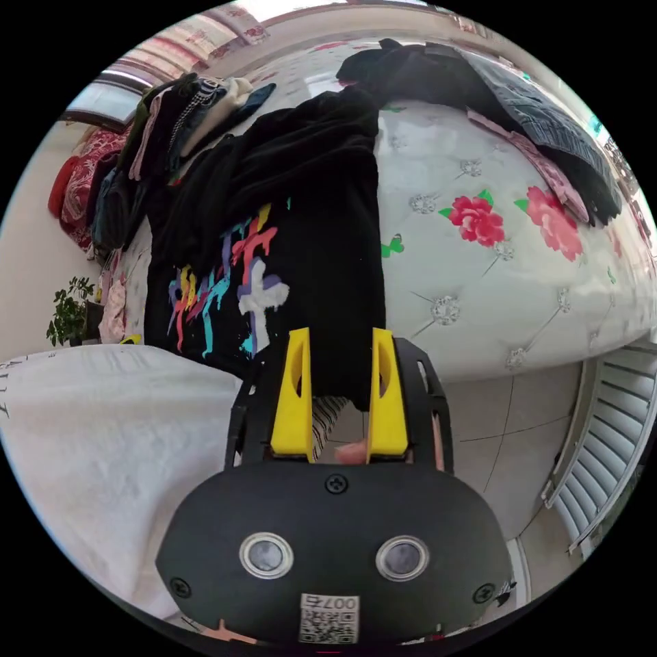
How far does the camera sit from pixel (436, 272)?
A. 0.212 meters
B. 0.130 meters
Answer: A
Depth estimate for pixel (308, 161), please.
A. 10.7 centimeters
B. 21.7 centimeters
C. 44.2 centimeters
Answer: B
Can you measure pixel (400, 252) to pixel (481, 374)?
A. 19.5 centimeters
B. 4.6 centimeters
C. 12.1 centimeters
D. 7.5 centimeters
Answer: A
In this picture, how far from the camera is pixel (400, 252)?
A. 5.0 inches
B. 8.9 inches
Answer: B
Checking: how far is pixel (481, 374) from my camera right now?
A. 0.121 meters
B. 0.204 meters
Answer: B
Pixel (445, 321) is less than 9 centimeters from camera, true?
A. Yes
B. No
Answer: B
